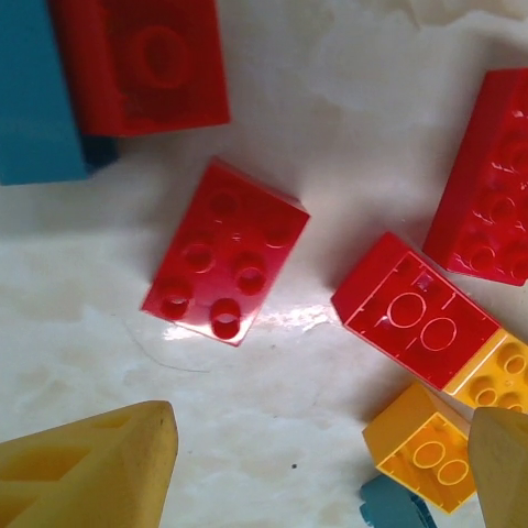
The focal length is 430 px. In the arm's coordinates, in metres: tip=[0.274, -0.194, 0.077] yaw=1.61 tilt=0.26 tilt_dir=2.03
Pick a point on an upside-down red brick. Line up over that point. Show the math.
Upside-down red brick: at (416, 311)
Going straight down, the gripper lands at: (280, 302)
Gap right in the picture ≈ 0.041 m
Gap up in the picture ≈ 0.003 m
Picture right, in the arm's axes = (cos(yaw), sin(yaw)) = (cos(1.61), sin(1.61)) = (-0.039, 0.999)
Picture up, in the arm's axes = (-sin(yaw), cos(yaw)) = (-0.999, -0.039)
Move = gap right × picture right + gap up × picture up = 0.041 × (-0.039, 0.999) + 0.003 × (-0.999, -0.039) = (-0.005, 0.041) m
New position = tip + move = (0.274, -0.194) + (-0.005, 0.041) = (0.269, -0.153) m
Distance to move = √((-0.005)² + 0.041²) = 0.041 m
Lined up to begin with (within 0.02 m)? 0.041 ≥ 0.02, so no
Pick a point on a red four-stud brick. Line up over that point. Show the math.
Red four-stud brick: at (227, 251)
Going straight down, the gripper lands at: (280, 302)
Gap right in the picture ≈ -0.017 m
Gap up in the picture ≈ 0.027 m
Picture right, in the arm's axes = (cos(yaw), sin(yaw)) = (cos(1.61), sin(1.61)) = (-0.039, 0.999)
Picture up, in the arm's axes = (-sin(yaw), cos(yaw)) = (-0.999, -0.039)
Move = gap right × picture right + gap up × picture up = -0.017 × (-0.039, 0.999) + 0.027 × (-0.999, -0.039) = (-0.026, -0.018) m
New position = tip + move = (0.274, -0.194) + (-0.026, -0.018) = (0.248, -0.212) m
Distance to move = √((-0.026)² + (-0.018)²) = 0.032 m
Lined up to begin with (within 0.02 m)? 0.032 ≥ 0.02, so no
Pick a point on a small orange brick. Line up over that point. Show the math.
Small orange brick: at (506, 373)
Going straight down, the gripper lands at: (280, 302)
Gap right in the picture ≈ 0.078 m
Gap up in the picture ≈ -0.025 m
Picture right, in the arm's axes = (cos(yaw), sin(yaw)) = (cos(1.61), sin(1.61)) = (-0.039, 0.999)
Picture up, in the arm's axes = (-sin(yaw), cos(yaw)) = (-0.999, -0.039)
Move = gap right × picture right + gap up × picture up = 0.078 × (-0.039, 0.999) + (-0.025) × (-0.999, -0.039) = (0.022, 0.079) m
New position = tip + move = (0.274, -0.194) + (0.022, 0.079) = (0.296, -0.115) m
Distance to move = √(0.022² + 0.079²) = 0.082 m
Lined up to begin with (within 0.02 m)? 0.082 ≥ 0.02, so no
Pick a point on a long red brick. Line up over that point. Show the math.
Long red brick: at (515, 177)
Going straight down, the gripper lands at: (280, 302)
Gap right in the picture ≈ 0.071 m
Gap up in the picture ≈ 0.045 m
Picture right, in the arm's axes = (cos(yaw), sin(yaw)) = (cos(1.61), sin(1.61)) = (-0.039, 0.999)
Picture up, in the arm's axes = (-sin(yaw), cos(yaw)) = (-0.999, -0.039)
Move = gap right × picture right + gap up × picture up = 0.071 × (-0.039, 0.999) + 0.045 × (-0.999, -0.039) = (-0.048, 0.069) m
New position = tip + move = (0.274, -0.194) + (-0.048, 0.069) = (0.226, -0.125) m
Distance to move = √((-0.048)² + 0.069²) = 0.084 m
Lined up to begin with (within 0.02 m)? 0.084 ≥ 0.02, so no
